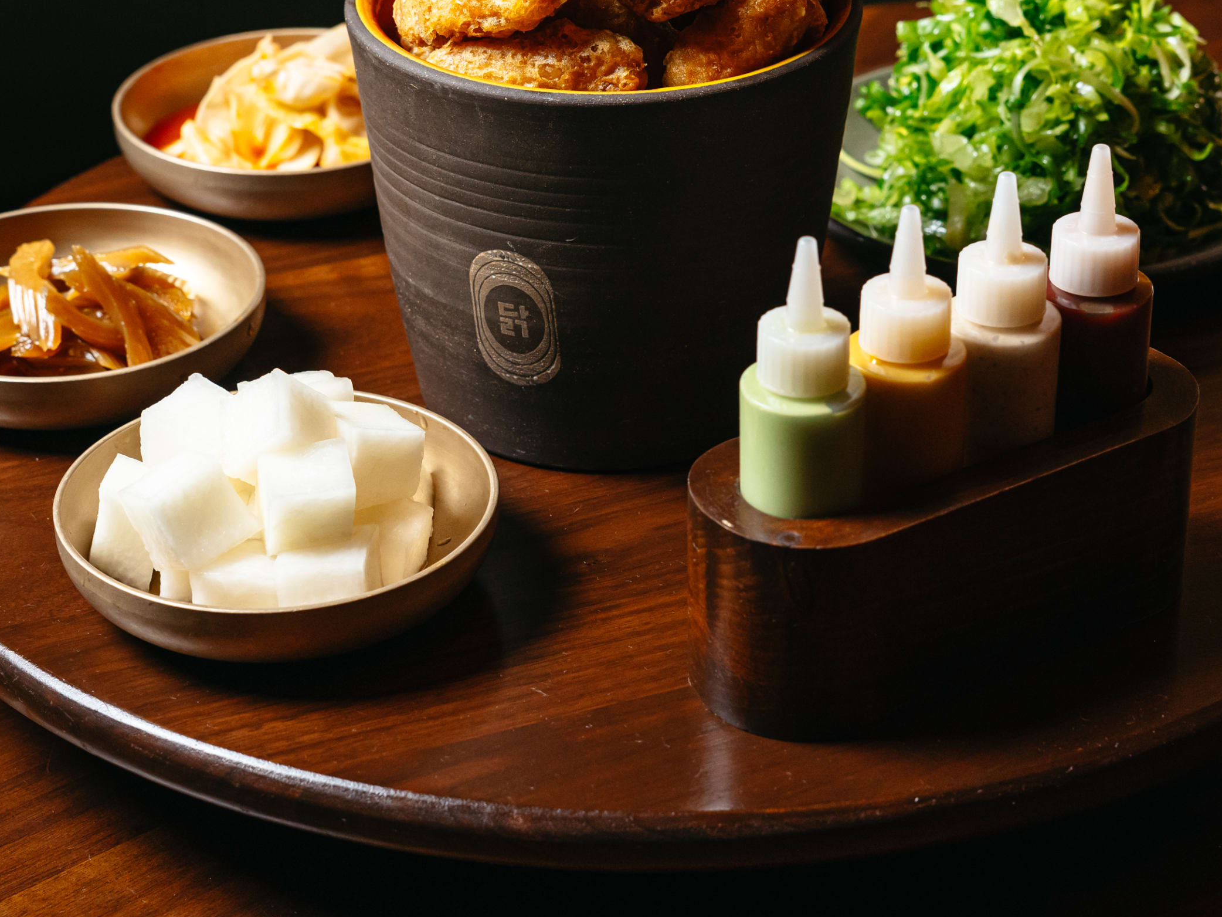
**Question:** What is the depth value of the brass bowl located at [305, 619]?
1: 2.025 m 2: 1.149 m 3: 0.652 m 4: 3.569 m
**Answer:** 3

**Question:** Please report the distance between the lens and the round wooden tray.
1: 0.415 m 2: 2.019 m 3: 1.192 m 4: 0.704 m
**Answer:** 4

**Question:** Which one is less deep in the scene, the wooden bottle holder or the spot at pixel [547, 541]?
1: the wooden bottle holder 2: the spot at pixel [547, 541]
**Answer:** 1

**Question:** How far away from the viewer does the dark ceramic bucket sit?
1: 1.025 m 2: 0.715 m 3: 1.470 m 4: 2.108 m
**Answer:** 2

